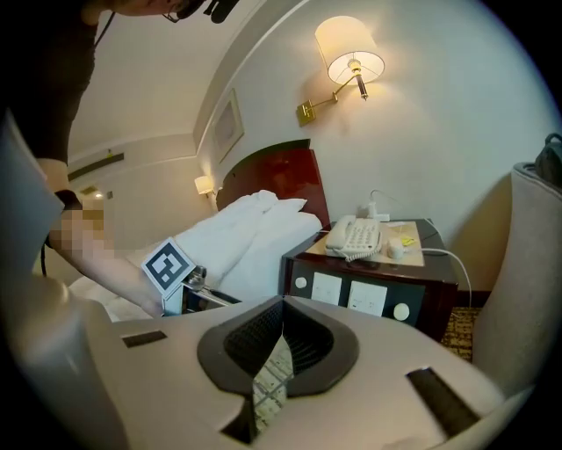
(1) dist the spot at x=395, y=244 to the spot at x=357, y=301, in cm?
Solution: 17.5
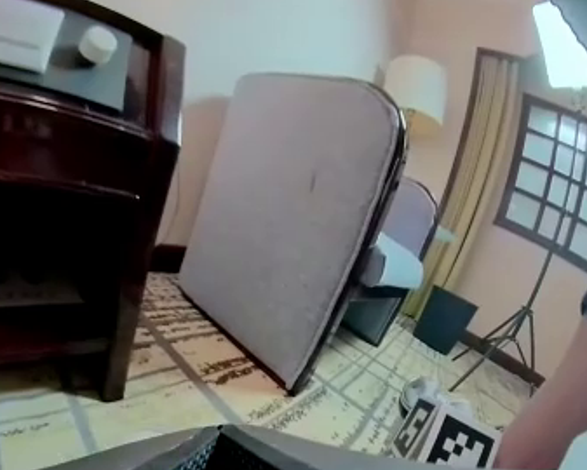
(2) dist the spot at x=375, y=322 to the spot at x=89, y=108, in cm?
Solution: 109.1
